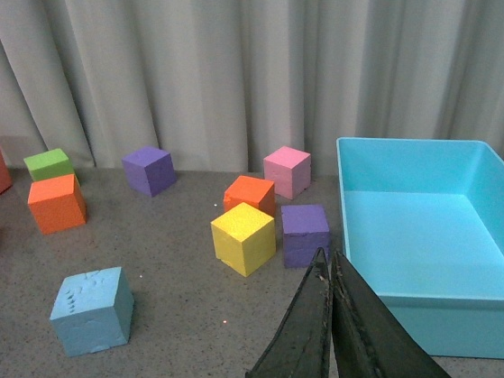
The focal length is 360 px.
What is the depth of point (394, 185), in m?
0.629
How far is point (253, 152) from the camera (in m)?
0.719
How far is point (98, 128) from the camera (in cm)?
68.6
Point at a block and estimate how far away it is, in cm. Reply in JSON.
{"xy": [91, 316], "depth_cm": 35.2}
